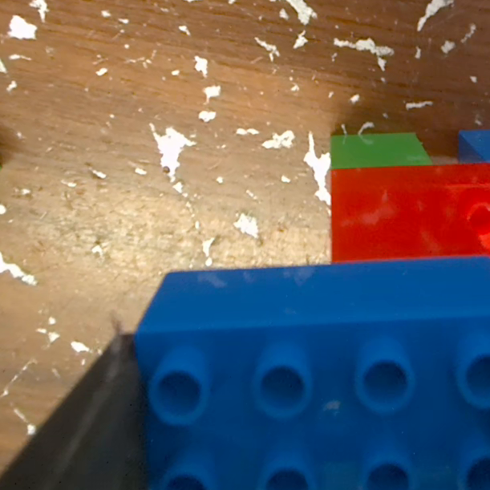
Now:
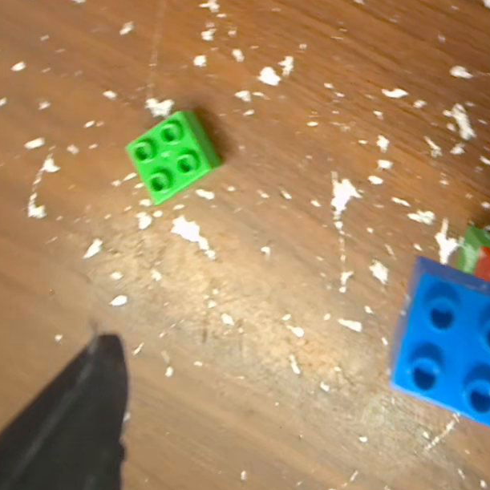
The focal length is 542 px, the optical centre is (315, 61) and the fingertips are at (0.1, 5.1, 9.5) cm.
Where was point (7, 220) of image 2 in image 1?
out of view
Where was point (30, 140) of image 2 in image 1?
out of view
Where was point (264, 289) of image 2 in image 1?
[112, 295]
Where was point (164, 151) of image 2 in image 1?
out of view
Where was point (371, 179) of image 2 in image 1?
[202, 116]
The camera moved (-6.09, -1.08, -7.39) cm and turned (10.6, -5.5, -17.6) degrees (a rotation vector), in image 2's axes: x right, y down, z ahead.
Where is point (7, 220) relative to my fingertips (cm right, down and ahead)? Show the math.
In image 1: out of view, so can't triangulate
Estimated depth ~ 29.0 cm
Right of the camera ~ -16.6 cm
Down from the camera ~ 8.0 cm
Offset = (right, down, depth) - fingertips = (-16.6, 8.0, 29.0) - (0.1, 5.1, 9.5) = (-16.7, 2.9, 19.5) cm
Between the fingers? no
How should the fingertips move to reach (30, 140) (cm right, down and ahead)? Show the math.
In image 1: out of view, so can't triangulate
Estimated depth ~ 29.2 cm
Right of the camera ~ -15.5 cm
Down from the camera ~ 4.0 cm
Offset = (right, down, depth) - fingertips = (-15.5, 4.0, 29.2) - (0.1, 5.1, 9.5) = (-15.6, -1.1, 19.7) cm
Between the fingers? no
